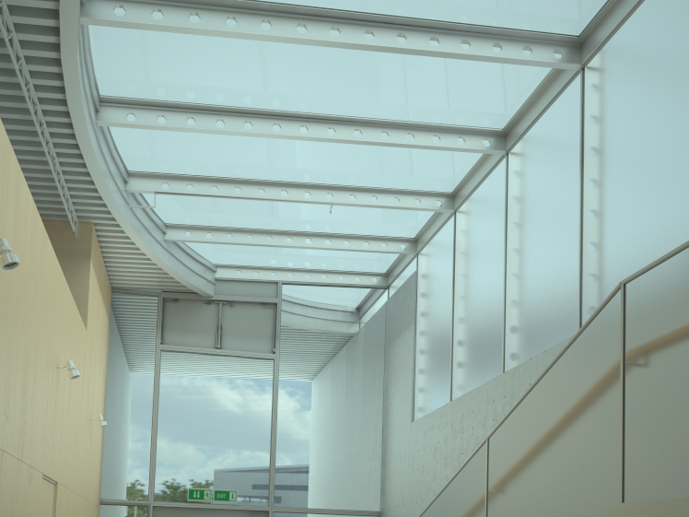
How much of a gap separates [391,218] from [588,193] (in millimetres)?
4760

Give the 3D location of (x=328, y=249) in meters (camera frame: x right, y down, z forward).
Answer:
(-0.25, -0.11, 12.61)

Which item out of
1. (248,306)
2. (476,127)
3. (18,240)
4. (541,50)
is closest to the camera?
(18,240)

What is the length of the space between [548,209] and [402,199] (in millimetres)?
3107

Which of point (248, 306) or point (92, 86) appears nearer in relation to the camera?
point (92, 86)

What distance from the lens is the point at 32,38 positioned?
6981mm

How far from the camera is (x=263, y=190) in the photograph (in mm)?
10833

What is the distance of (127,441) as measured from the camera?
1255cm

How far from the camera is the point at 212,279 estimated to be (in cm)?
1372

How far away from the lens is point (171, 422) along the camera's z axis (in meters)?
12.8

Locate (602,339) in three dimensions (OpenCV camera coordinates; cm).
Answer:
(122, 37, 376)

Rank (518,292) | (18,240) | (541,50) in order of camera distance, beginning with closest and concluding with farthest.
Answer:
(18,240) → (541,50) → (518,292)

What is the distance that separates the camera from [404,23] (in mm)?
7834

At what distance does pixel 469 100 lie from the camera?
9118mm

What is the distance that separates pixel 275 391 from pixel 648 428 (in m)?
10.5

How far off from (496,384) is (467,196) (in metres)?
2.93

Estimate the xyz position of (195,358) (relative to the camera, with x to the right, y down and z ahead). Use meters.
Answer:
(-2.50, 1.62, 13.29)

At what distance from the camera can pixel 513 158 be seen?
9.52 m

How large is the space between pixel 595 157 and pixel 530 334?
179 centimetres

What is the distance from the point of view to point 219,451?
12.8m

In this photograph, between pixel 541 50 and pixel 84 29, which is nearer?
pixel 84 29

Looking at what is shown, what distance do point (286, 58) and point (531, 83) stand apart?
8.20 ft

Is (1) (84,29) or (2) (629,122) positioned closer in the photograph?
(2) (629,122)
